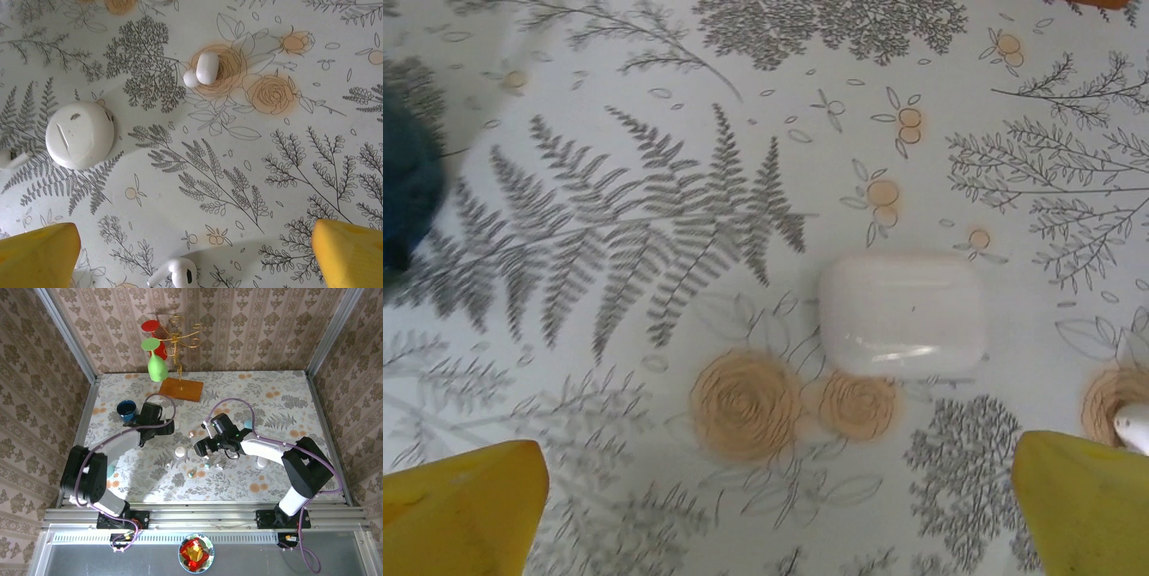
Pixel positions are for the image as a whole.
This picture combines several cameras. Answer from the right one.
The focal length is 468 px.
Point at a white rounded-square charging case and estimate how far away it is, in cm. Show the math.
Position in the image: (900, 315)
Edge pixels: (819, 315), (985, 315)
Size in pixels = 985 - 819 = 166 px
True size ~ 5.9 cm
Distance from the camera = focal length * true size / size in pixels = 468 * 5.9 / 166 = 16.6 cm
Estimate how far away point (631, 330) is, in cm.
17.2
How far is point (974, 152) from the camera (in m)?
0.20
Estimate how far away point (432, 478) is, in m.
0.07
